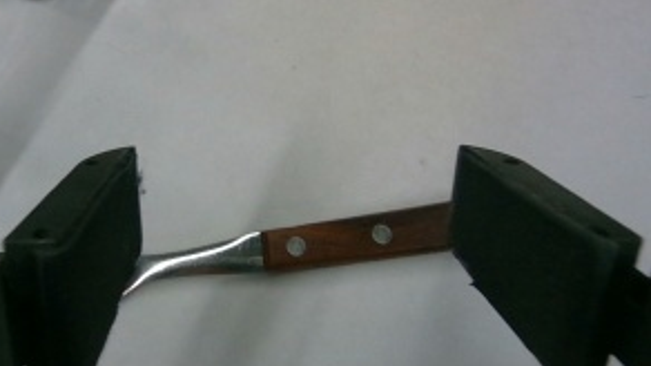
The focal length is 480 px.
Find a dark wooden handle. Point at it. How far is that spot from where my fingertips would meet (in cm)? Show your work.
Where the fingertips would meet: pixel (302, 171), depth ≈ 11.2 cm
Dark wooden handle: pixel (402, 233), depth ≈ 14.8 cm
Ahead = object depth - fingertip depth = 14.8 - 11.2 = 3.6 cm
Right of the fingertips ≈ 3.4 cm
Down from the fingertips ≈ 2.1 cm
Distance = √(ahead² + right² + down²) = √(3.6² + 3.4² + 2.1²) = 5.4 cm
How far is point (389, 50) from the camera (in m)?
0.18
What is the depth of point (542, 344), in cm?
7.6
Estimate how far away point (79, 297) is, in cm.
6.9
